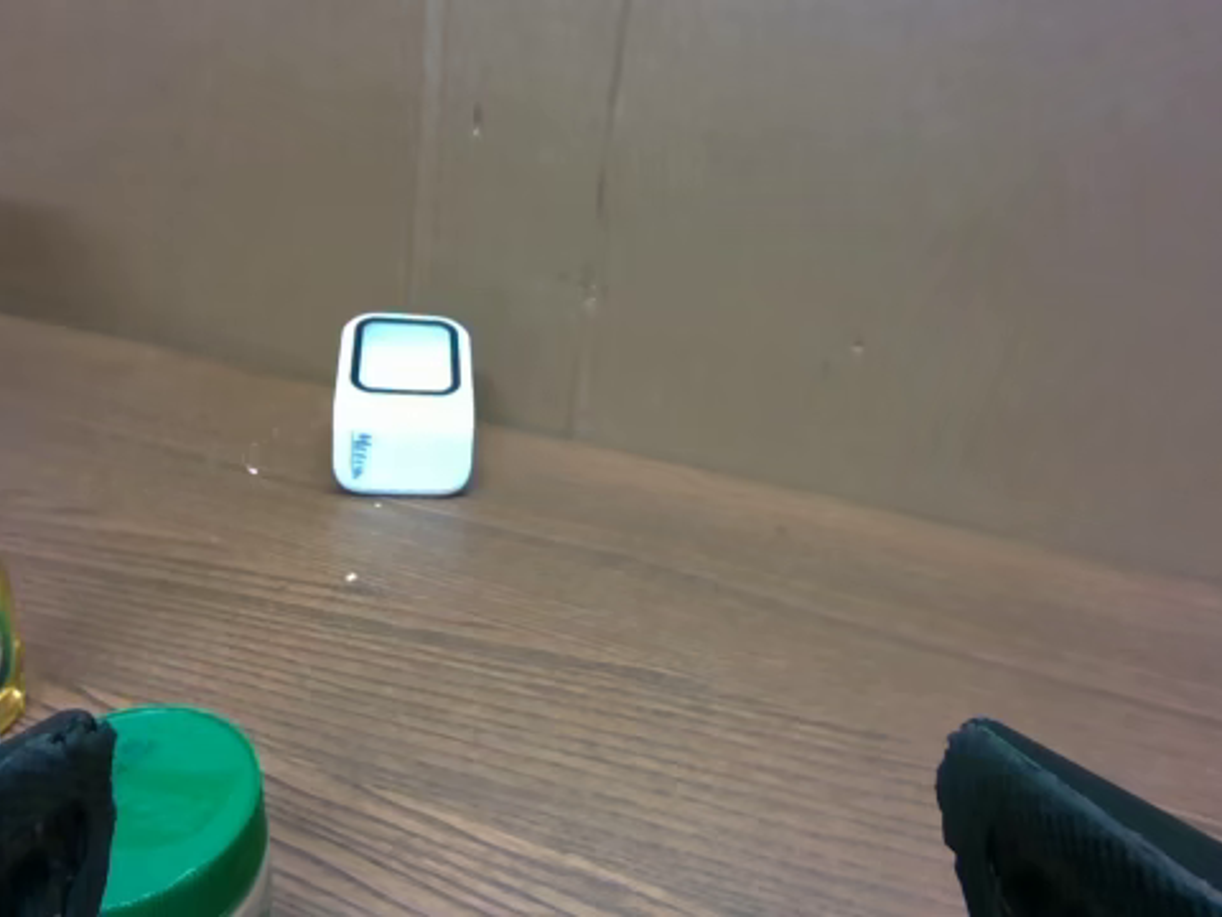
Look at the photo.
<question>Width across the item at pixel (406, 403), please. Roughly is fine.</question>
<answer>9 cm</answer>
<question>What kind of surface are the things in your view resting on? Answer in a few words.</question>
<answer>A brown wood-grain surface</answer>
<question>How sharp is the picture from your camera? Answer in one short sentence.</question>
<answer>The picture is rather soft and slightly blurry, with little fine detail.</answer>
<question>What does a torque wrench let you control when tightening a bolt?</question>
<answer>How much turning force is applied</answer>
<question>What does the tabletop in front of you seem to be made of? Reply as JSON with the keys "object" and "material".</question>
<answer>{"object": "tabletop", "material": "wood or wood-effect laminate"}</answer>
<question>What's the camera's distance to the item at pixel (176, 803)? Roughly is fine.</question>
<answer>20 cm</answer>
